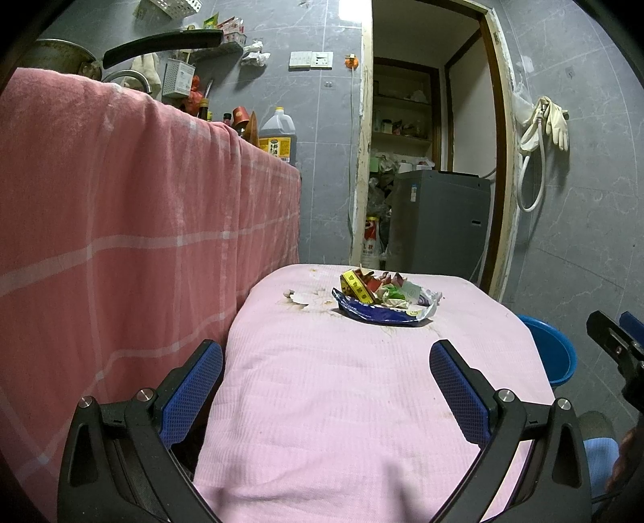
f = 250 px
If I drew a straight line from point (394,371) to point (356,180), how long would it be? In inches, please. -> 31.1 inches.
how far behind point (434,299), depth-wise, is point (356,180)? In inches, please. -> 20.1 inches.
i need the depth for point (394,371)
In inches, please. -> 9.0 inches.
